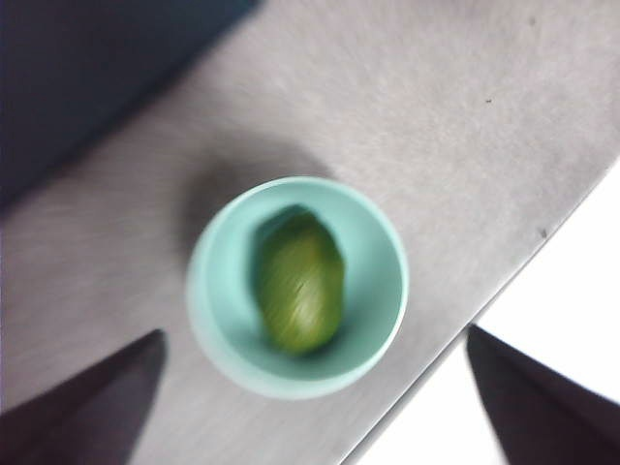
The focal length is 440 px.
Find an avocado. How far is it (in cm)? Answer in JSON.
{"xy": [300, 265], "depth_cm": 25.7}
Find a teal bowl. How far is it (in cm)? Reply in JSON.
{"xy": [229, 297], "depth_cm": 27.2}
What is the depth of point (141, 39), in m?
0.28
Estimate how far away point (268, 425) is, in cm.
29.5
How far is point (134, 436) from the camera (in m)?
0.11
